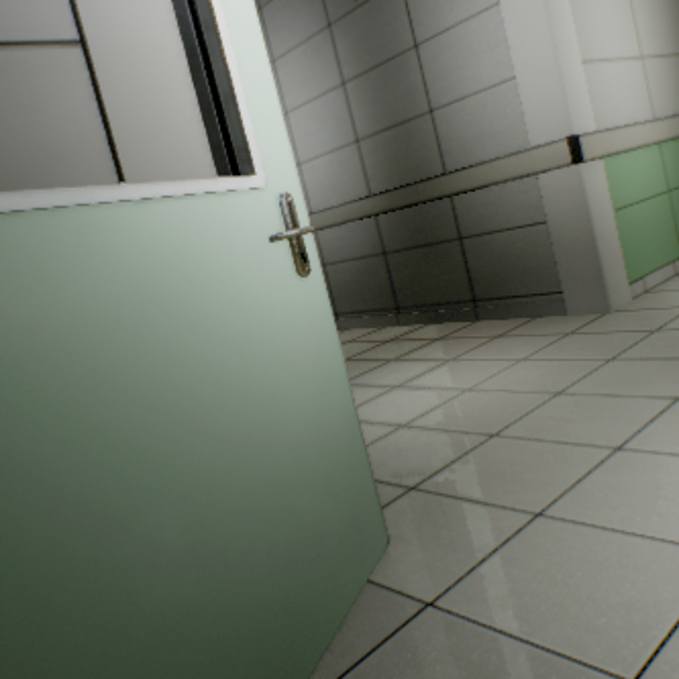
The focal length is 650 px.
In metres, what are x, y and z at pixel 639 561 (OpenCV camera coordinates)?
(0.72, 0.53, 1.68)

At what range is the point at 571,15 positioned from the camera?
4230 mm

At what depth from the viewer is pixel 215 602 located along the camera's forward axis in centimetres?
122

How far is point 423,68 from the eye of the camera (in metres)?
4.76

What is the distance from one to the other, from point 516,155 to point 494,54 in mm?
696

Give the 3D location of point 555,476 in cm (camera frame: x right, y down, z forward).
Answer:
(70, 44, 223)

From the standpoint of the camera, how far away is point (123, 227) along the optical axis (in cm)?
113

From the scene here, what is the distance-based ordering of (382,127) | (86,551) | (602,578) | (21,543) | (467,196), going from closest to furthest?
1. (21,543)
2. (86,551)
3. (602,578)
4. (467,196)
5. (382,127)

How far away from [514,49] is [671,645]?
3778mm

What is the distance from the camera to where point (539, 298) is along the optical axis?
4672mm

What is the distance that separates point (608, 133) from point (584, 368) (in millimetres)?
1926

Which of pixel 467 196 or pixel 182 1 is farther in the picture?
pixel 467 196

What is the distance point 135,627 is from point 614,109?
15.1 ft

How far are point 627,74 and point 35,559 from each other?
16.4 feet

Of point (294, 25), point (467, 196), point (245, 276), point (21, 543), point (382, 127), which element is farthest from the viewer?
point (294, 25)

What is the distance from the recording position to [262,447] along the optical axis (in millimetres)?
1433

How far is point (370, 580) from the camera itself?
1.87 metres

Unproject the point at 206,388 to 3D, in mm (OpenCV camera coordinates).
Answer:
(-267, 94, 1284)

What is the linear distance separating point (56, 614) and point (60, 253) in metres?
0.52

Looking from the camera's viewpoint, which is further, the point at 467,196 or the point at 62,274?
the point at 467,196

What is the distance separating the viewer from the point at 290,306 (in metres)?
1.64

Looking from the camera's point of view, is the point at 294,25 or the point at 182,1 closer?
the point at 182,1

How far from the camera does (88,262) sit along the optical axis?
104cm
